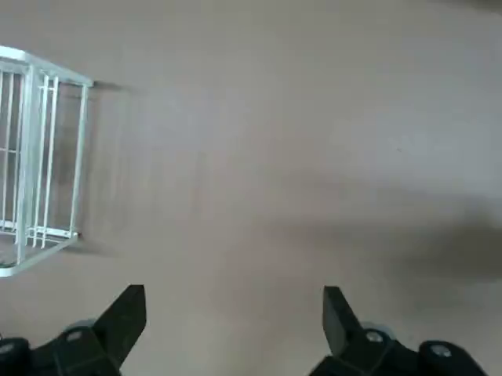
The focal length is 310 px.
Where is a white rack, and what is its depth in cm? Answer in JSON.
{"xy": [34, 101], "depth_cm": 42.4}
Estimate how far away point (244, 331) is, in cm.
63.2
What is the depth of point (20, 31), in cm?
55.7
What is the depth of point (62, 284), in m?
0.620
